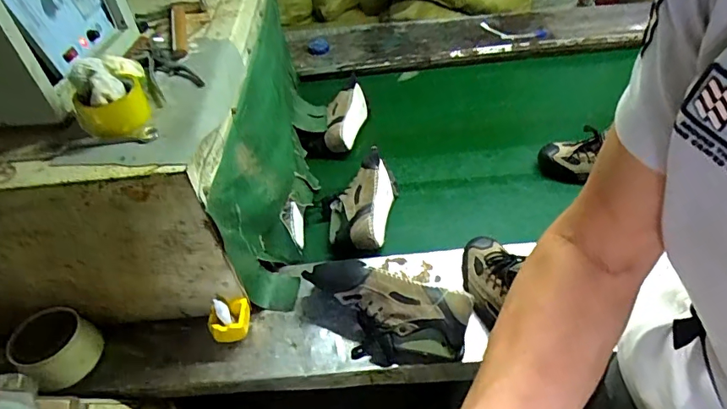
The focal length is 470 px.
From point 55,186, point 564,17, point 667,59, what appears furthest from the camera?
point 564,17

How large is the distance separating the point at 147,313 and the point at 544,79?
3.924ft

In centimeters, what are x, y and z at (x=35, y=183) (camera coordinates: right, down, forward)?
(-43.6, -2.8, 62.9)

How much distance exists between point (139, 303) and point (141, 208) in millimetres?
245

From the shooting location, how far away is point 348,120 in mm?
1228

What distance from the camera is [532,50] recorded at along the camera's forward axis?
4.665 ft

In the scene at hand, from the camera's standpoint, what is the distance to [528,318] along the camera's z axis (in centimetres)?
36.1

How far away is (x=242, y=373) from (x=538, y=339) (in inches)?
22.69

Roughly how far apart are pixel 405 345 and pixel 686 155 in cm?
57.4

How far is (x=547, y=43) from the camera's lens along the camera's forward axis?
1.424 meters

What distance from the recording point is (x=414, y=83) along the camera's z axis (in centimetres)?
140.7

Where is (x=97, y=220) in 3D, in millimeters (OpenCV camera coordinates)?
(-379, 23, 673)

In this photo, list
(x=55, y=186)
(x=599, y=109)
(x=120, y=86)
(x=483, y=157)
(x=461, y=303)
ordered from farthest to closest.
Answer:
1. (x=599, y=109)
2. (x=483, y=157)
3. (x=461, y=303)
4. (x=120, y=86)
5. (x=55, y=186)

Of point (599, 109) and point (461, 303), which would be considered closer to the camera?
point (461, 303)

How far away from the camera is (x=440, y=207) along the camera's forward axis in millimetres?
1053

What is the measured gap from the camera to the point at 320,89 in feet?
4.528

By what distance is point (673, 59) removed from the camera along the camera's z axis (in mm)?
268

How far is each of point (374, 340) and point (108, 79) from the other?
569 mm

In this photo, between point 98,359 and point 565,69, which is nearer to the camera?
point 98,359

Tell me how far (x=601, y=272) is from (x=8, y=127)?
2.721 feet

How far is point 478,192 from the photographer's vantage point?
1.042 m

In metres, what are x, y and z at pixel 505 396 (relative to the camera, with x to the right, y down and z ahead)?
(0.100, 0.134, 0.331)

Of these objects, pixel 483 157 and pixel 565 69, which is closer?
pixel 483 157
